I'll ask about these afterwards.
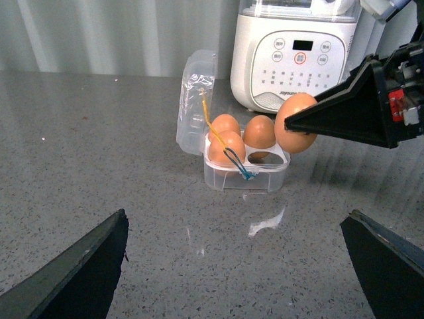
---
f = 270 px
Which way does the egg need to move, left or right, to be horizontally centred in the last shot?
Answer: left
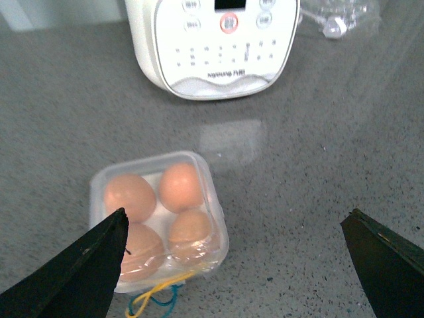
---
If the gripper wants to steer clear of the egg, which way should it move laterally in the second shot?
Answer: right
